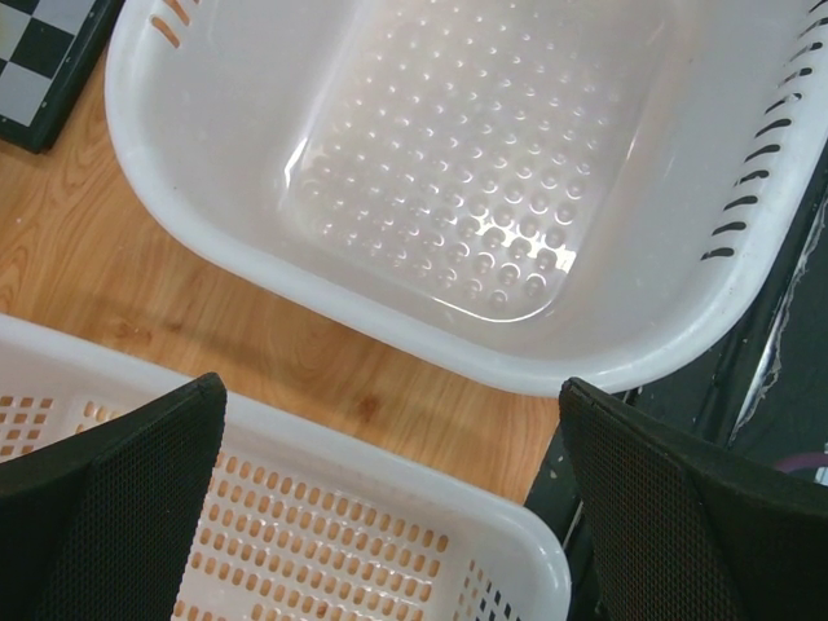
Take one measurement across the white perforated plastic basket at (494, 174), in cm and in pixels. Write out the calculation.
Real span ≈ 26.5 cm
Edge pixels: (140, 197), (800, 197)
Span in pixels = 800 - 140 = 660 px
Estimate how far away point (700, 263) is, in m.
0.23
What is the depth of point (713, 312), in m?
0.21
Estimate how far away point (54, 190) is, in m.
0.39
